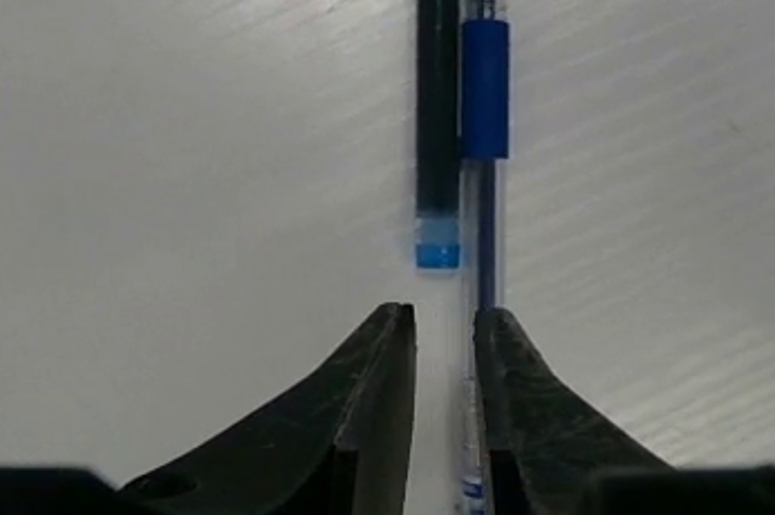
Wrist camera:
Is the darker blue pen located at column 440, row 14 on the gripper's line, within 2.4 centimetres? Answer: Yes.
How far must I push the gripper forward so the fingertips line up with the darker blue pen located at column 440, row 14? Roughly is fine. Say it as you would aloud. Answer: Seven centimetres.
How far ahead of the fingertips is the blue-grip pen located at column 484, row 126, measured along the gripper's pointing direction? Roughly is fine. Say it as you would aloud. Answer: Five centimetres.
